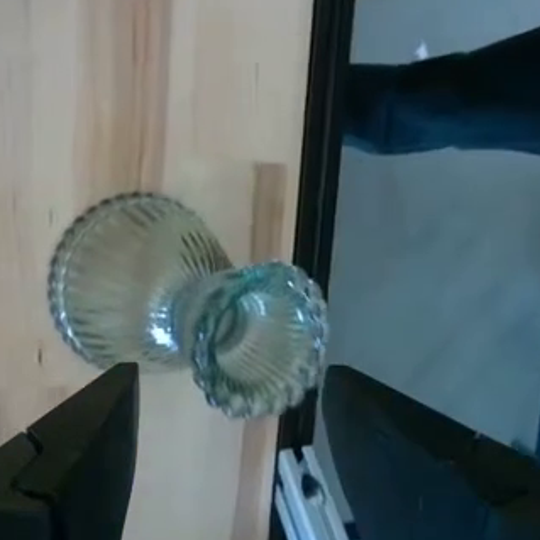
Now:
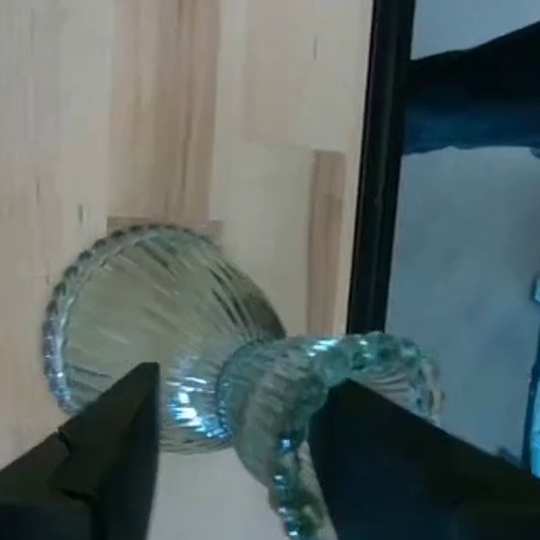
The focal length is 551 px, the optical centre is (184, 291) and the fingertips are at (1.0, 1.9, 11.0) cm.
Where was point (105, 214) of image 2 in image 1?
[72, 215]
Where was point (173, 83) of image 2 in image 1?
[128, 108]
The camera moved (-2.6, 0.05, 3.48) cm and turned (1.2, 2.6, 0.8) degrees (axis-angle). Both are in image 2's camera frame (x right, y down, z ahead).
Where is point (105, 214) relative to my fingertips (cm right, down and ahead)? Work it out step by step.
Same point in image 1: (72, 215)
Lens distortion: small
Without the rotation = (72, 215) rotated by (-1.2, -2.6, -0.8) degrees = (45, 228)
Parallax in x = 45 - 105 = -60 px
Pixels from centre = 45 - 184 = -139 px
Depth = (focal length × move right - pixels from centre × move ahead) / parallax = (551 × (-2.6) - (-139) × 3.48) / (-60) = (-1432.6 - (-483.72)) / (-60) = -948.88 / (-60) = 15.8 cm
Right of the camera = (x - centre x) × depth / focal length = (105 - 184) × 15.8 / 551 = -2.3 cm
Down from the camera = (y - centre y) × depth / focal length = (214 - 291) × 15.8 / 551 = -2.2 cm
From the fingertips = (right, down, depth) - fingertips = (-2.3, -2.2, 15.8) - (1.0, 1.9, 11.0) = (-3.3, -4.1, 4.8) cm
Is that point where the fingertips would close? no
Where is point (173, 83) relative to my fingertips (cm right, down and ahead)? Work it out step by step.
Same point in image 1: (128, 108)
Lens distortion: small
Without the rotation = (128, 108) rotated by (-1.2, -2.6, -0.8) degrees = (101, 121)
Parallax in x = 101 - 173 = -72 px
Pixels from centre = 101 - 184 = -83 px
Depth = (focal length × move right - pixels from centre × move ahead) / parallax = (551 × (-2.6) - (-83) × 3.48) / (-72) = (-1432.6 - (-288.84)) / (-72) = -1143.76 / (-72) = 15.9 cm
Right of the camera = (x - centre x) × depth / focal length = (173 - 184) × 15.9 / 551 = -0.3 cm
Down from the camera = (y - centre y) × depth / focal length = (83 - 291) × 15.9 / 551 = -6.0 cm
From the fingertips = (right, down, depth) - fingertips = (-0.3, -6.0, 15.9) - (1.0, 1.9, 11.0) = (-1.3, -7.9, 4.9) cm
Is that point where the fingertips would close? no
